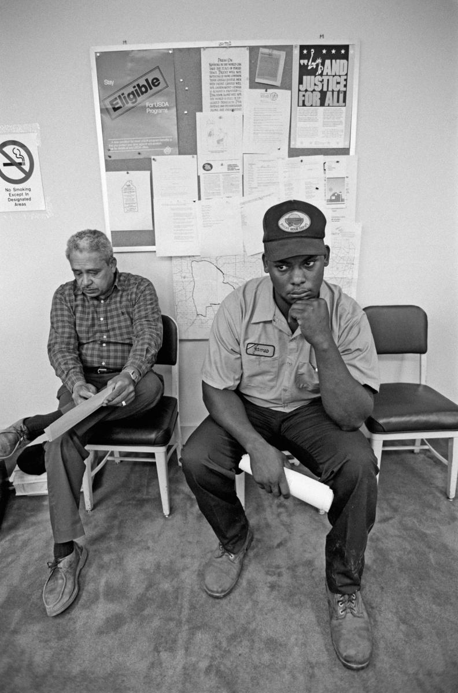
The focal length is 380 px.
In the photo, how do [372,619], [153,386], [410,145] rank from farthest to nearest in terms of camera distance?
[410,145], [153,386], [372,619]

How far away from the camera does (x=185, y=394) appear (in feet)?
8.04

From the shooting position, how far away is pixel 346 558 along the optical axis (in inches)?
47.9

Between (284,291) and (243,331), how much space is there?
0.77 feet

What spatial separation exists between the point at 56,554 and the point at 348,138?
7.81 feet

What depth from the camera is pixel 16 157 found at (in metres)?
2.09

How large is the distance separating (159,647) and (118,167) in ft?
7.09

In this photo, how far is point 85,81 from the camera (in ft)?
6.59

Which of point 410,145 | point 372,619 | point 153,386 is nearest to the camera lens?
point 372,619

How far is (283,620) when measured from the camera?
1.28 m

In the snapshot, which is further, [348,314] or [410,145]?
[410,145]

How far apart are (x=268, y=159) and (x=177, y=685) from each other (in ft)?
7.38

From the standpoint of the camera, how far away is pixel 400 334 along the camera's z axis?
214 cm

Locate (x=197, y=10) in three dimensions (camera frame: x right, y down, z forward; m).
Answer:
(-0.16, -1.70, 1.93)

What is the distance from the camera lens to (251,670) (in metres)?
1.14

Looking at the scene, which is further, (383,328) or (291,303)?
(383,328)

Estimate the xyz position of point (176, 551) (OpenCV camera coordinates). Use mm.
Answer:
(-220, 854, 1589)

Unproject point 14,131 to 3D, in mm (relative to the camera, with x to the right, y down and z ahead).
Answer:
(-1160, -1163, 2064)

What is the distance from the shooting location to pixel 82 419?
1498 millimetres

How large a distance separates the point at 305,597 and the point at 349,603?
7.1 inches

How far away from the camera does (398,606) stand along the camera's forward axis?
1.32 m

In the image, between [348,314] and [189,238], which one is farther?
[189,238]

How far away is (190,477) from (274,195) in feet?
5.13
